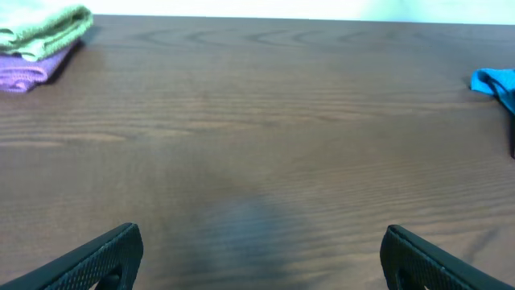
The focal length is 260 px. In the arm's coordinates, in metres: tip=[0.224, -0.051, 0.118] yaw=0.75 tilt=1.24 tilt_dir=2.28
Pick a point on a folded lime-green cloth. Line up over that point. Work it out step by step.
Folded lime-green cloth: pixel (44, 29)
Where the gripper would land: below the image
Error right in the image ≈ -0.272 m
Error up in the image ≈ 0.297 m
Image right, in the arm's axes = (cos(yaw), sin(yaw)) = (cos(0.75), sin(0.75)) = (0.732, 0.682)
Image up, in the arm's axes = (-sin(yaw), cos(yaw)) = (-0.682, 0.732)
Move = error right × image right + error up × image up = -0.272 × (0.732, 0.682) + 0.297 × (-0.682, 0.732) = (-0.402, 0.032) m
Goal = tip + move = (0.224, -0.051) + (-0.402, 0.032) = (-0.178, -0.019) m
Distance to move = √((-0.402)² + 0.032²) = 0.403 m
Lined up before moving (within 0.02 m)? 0.403 ≥ 0.02, so no
